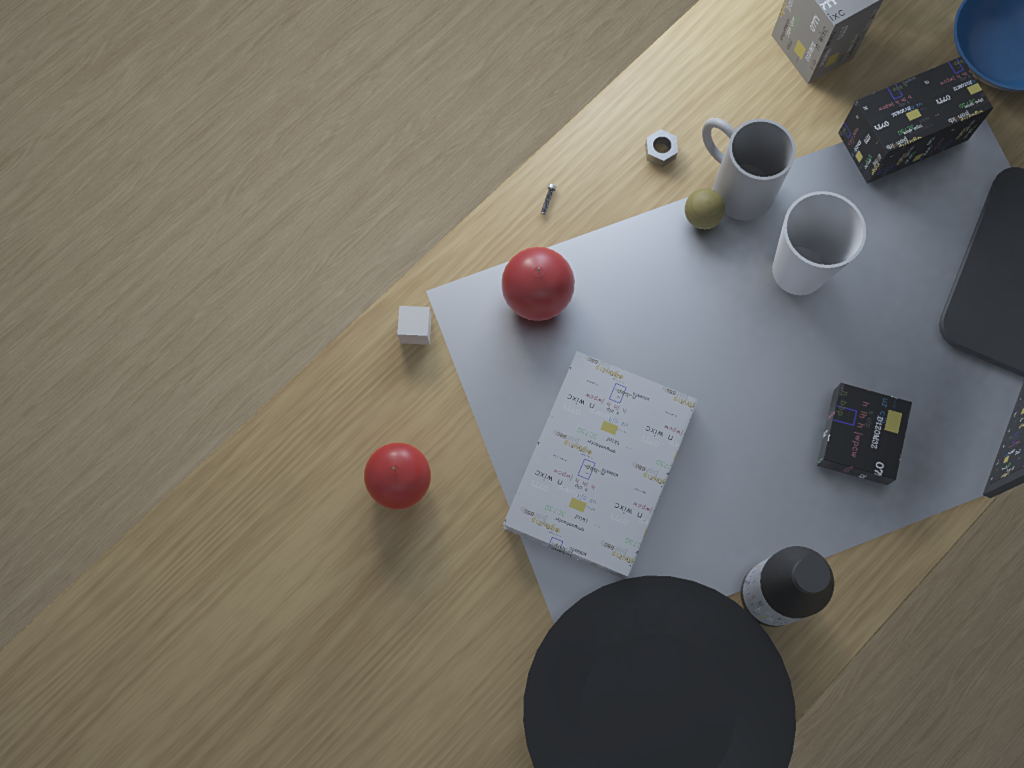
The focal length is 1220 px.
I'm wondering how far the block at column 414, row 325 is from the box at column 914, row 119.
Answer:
0.56 m
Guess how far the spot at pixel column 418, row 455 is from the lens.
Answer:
1.19 m
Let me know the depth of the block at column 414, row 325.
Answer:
1.24 m
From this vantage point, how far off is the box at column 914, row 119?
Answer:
1.25 m
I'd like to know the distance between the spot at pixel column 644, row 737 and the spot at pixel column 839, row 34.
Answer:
0.74 m
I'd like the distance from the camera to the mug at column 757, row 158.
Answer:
1.30 m
